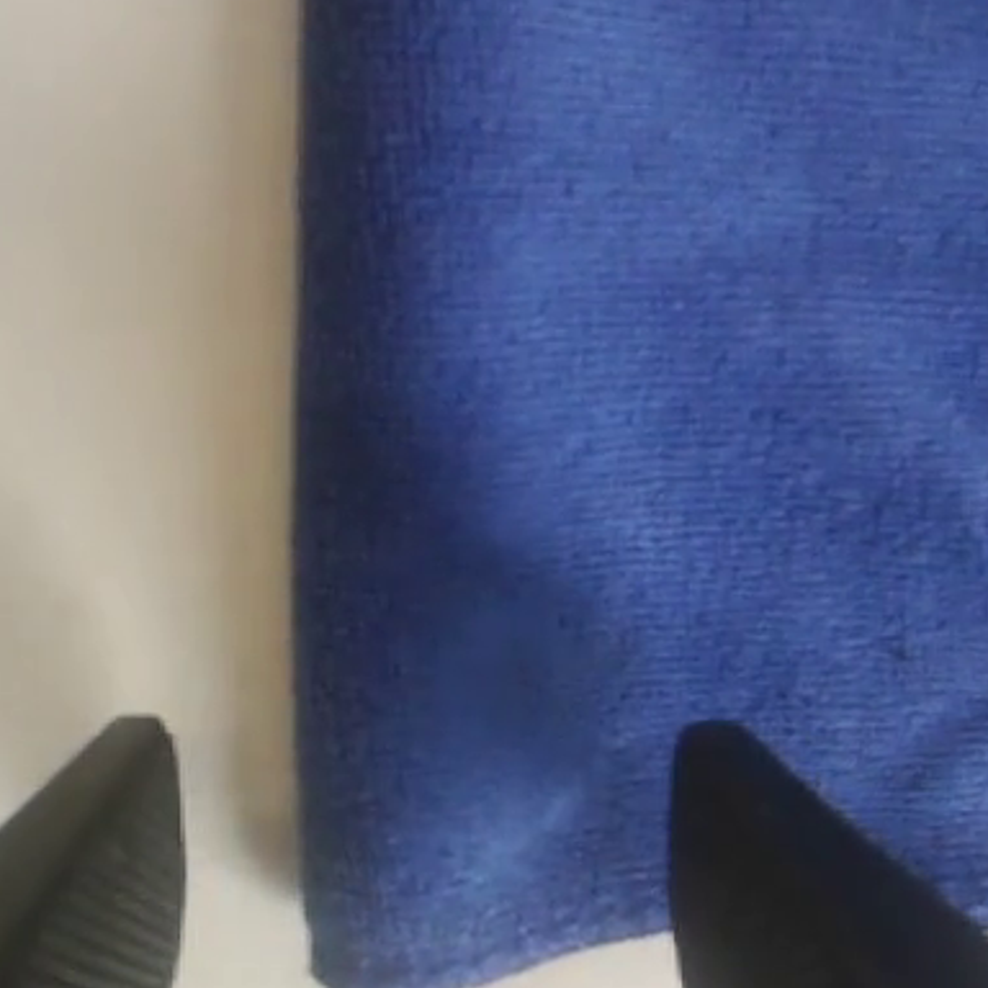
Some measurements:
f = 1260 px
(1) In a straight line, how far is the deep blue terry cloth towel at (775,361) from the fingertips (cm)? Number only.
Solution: 5.9
